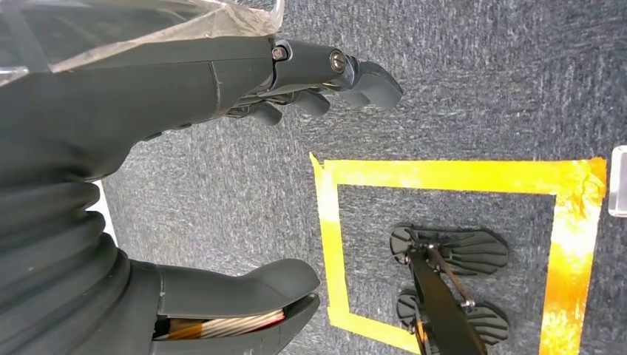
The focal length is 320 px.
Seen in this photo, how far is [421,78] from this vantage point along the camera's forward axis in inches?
24.46

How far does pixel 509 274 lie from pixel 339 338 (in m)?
0.523

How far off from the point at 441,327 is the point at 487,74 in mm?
431

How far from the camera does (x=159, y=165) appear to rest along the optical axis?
1.195 metres

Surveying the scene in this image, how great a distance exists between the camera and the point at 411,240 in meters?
0.702

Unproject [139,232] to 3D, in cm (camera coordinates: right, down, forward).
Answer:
(-79.9, 23.5, 142.9)

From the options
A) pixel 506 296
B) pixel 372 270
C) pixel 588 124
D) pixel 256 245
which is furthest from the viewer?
pixel 256 245

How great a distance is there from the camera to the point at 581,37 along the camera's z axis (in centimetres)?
48.3

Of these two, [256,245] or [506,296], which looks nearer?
[506,296]

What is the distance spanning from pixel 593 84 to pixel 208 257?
117.9 centimetres

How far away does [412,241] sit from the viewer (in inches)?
27.53

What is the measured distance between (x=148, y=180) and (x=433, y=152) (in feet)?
3.610

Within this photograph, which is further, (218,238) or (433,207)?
(218,238)

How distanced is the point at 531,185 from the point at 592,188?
0.086 metres

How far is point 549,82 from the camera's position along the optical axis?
1.697ft

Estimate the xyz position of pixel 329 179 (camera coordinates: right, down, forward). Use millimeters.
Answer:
(32, -3, 802)

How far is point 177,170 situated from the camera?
114.5 cm

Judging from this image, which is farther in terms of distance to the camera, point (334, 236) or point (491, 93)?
point (334, 236)

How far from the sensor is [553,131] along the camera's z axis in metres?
0.533

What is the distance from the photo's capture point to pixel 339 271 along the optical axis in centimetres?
87.1

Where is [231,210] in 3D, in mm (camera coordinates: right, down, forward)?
(-277, 98, 1043)

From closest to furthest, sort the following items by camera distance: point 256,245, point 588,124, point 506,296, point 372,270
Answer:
point 588,124, point 506,296, point 372,270, point 256,245

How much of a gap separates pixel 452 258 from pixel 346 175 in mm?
295
